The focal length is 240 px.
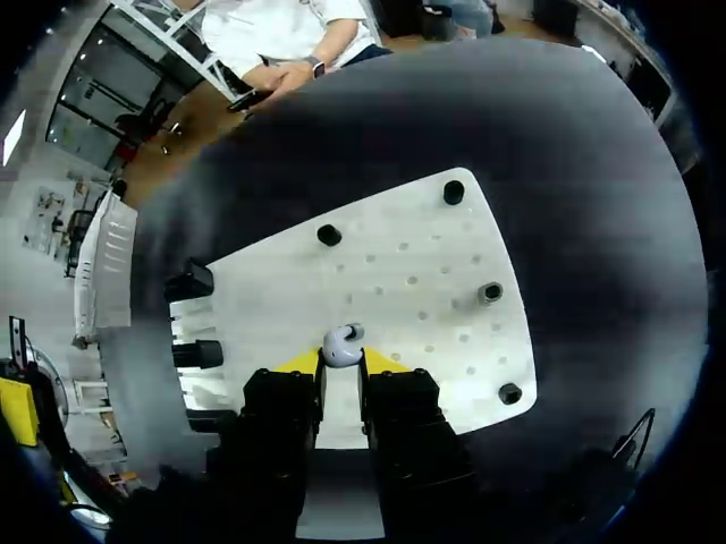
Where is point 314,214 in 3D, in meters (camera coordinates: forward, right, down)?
(0.169, -0.025, -0.036)

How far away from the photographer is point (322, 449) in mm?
132

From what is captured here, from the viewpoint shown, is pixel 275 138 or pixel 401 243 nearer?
pixel 401 243

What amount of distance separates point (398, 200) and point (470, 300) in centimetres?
7.4

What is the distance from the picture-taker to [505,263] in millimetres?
116

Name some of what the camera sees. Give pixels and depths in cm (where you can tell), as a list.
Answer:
- small white earbud [339,341]
- board [408,265]: 13.5 cm

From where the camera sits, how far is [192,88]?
7.464 ft

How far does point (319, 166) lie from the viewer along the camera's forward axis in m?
0.177

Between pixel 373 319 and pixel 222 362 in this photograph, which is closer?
pixel 373 319

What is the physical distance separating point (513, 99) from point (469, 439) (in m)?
0.260

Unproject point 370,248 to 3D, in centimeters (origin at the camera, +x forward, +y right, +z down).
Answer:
(14.4, 1.2, -0.9)

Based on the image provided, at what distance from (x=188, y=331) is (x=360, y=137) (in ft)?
0.758

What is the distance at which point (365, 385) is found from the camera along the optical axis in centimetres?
8.7

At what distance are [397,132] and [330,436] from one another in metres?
0.222

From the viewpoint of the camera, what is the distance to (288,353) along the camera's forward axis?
5.84 inches

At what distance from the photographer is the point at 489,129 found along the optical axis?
137mm

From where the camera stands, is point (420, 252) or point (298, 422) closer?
point (298, 422)

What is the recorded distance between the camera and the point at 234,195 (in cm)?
20.6
